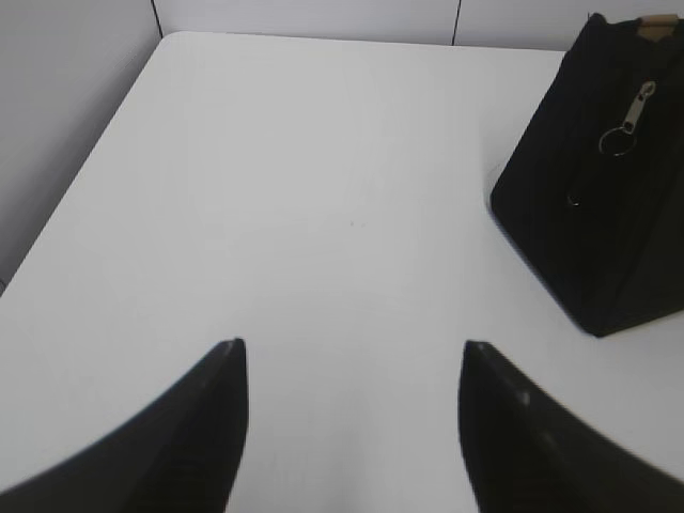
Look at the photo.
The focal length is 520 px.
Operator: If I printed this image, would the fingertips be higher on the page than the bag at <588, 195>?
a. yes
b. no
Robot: b. no
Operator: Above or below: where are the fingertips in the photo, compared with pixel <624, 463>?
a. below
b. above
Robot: b. above
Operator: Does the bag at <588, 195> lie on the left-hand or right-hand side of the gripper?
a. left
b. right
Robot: b. right
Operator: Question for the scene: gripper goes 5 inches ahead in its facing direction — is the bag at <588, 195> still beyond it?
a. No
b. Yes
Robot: b. Yes
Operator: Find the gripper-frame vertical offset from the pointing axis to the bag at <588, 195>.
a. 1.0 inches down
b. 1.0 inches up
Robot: a. 1.0 inches down
